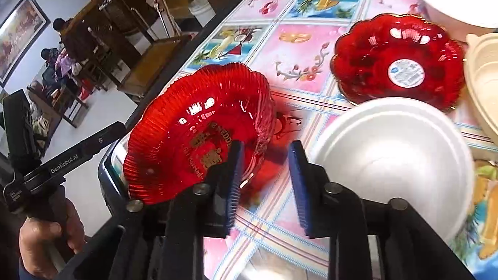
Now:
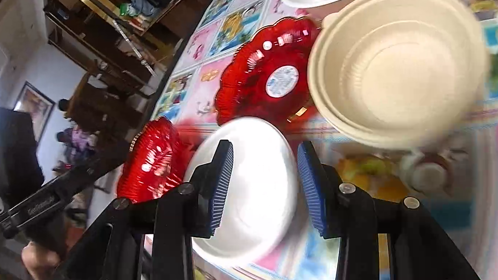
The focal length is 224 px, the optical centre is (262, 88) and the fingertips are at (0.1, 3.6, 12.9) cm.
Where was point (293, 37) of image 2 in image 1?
[422, 37]
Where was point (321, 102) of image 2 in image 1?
[481, 110]
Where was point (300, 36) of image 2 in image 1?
[429, 39]
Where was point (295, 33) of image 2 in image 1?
[424, 34]
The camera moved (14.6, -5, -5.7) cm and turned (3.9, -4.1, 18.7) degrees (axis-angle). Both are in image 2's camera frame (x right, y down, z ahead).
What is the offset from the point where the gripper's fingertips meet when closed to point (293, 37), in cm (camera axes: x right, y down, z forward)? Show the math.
Match in image 1: (422, 37)
Lens distortion: too large to triangulate
Depth by eye ≈ 26.9 cm
Right of the camera ≈ 3.7 cm
Down from the camera ≈ -6.3 cm
From the fingertips = (right, down, depth) - fingertips = (3.7, -6.3, 26.9) - (0.1, 3.6, 12.9) = (3.6, -9.9, 14.0) cm
Between the fingers? no
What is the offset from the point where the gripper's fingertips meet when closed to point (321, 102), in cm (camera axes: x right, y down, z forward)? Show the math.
Match in image 1: (481, 110)
Lens distortion: too large to triangulate
Depth by eye ≈ 16.6 cm
Right of the camera = (x - centre x) × depth / focal length = (321 - 262) × 16.6 / 224 = 4.4 cm
Down from the camera = (y - centre y) × depth / focal length = (102 - 88) × 16.6 / 224 = 1.0 cm
From the fingertips = (right, down, depth) - fingertips = (4.4, 1.0, 16.6) - (0.1, 3.6, 12.9) = (4.3, -2.6, 3.7) cm
Between the fingers? no
